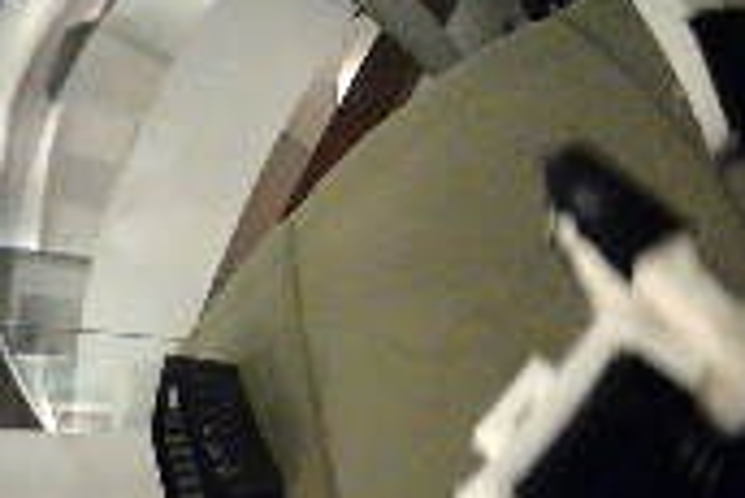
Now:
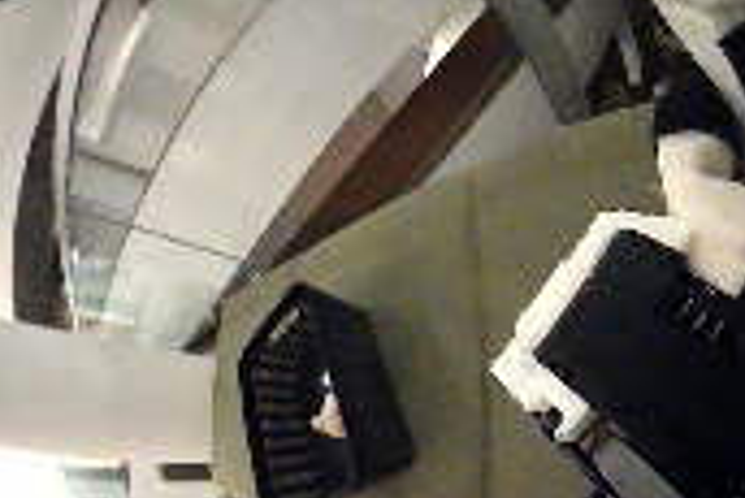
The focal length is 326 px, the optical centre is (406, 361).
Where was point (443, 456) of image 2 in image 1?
[308, 487]
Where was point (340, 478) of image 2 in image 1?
out of view
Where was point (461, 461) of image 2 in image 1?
[319, 488]
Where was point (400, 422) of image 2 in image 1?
[272, 460]
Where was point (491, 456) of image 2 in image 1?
[339, 480]
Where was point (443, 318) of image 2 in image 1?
[289, 357]
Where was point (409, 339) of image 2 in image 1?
[271, 383]
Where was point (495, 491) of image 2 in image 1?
out of view
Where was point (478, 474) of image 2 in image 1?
out of view
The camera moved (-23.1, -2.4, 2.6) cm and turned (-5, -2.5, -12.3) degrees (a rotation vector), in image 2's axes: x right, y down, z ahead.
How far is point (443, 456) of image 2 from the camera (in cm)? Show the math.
In image 1: (308, 487)
Lens distortion: too large to triangulate
Depth ~ 49.5 cm
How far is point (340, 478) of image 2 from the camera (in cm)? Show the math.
In image 1: out of view, so can't triangulate
Depth ~ 63.6 cm
